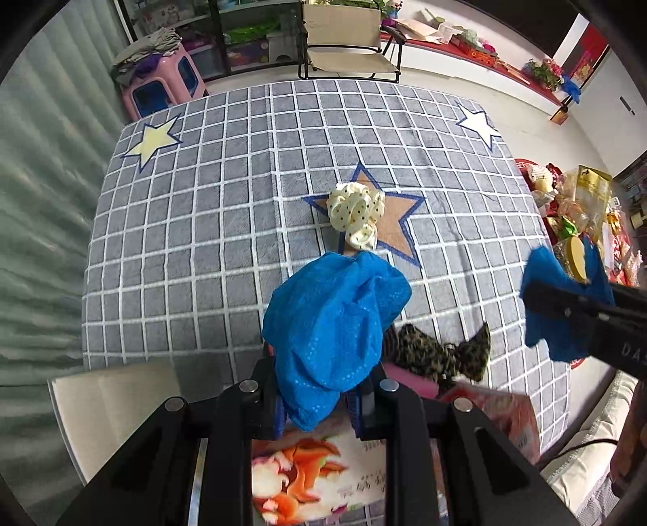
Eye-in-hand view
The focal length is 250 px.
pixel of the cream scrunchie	(356, 215)
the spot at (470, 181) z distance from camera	32.0 centimeters
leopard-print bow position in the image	(441, 352)
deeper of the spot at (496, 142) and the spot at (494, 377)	the spot at (496, 142)
